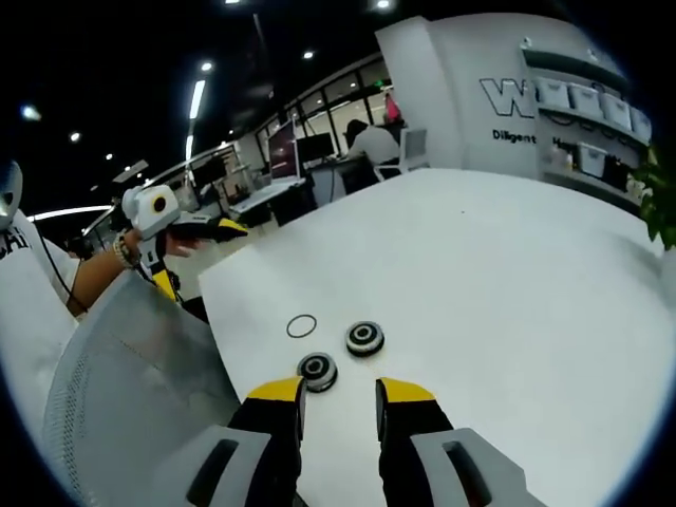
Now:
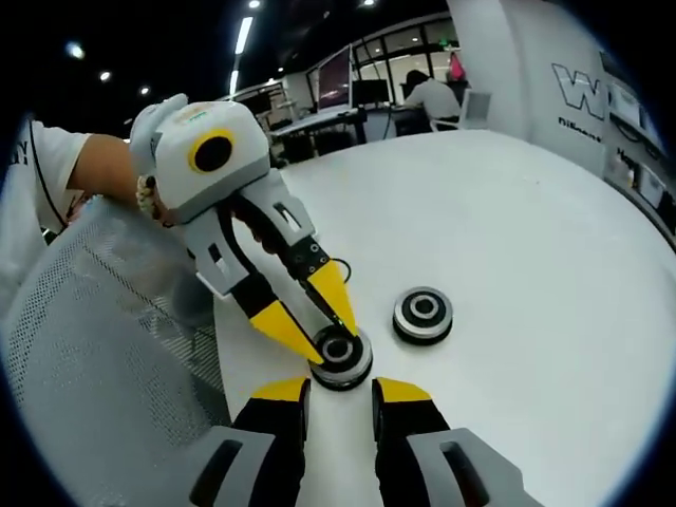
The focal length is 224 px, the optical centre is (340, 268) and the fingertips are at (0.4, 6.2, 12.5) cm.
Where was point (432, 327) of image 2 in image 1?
[369, 344]
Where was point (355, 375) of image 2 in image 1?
[325, 380]
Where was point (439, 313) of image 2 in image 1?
[373, 334]
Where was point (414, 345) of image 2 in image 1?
[360, 357]
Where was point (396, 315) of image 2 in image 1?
[347, 340]
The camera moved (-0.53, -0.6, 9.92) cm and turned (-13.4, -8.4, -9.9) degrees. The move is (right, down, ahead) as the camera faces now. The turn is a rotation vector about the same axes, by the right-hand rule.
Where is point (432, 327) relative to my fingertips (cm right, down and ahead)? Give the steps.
Match in image 1: (369, 344)
Lens distortion: too large to triangulate
Estimated depth ≈ 13.2 cm
Right of the camera ≈ 5.9 cm
Down from the camera ≈ 3.8 cm
Offset = (right, down, depth) − fingertips = (5.9, 3.8, 13.2) − (0.4, 6.2, 12.5) = (5.5, -2.4, 0.7) cm
Would the fingertips close on that exact spot? no
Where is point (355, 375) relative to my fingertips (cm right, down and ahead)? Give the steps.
Match in image 1: (325, 380)
Lens distortion: too large to triangulate
Estimated depth ≈ 12.3 cm
Right of the camera ≈ 0.9 cm
Down from the camera ≈ 6.4 cm
Offset = (right, down, depth) − fingertips = (0.9, 6.4, 12.3) − (0.4, 6.2, 12.5) = (0.5, 0.2, -0.2) cm
Would the fingertips close on that exact spot? yes
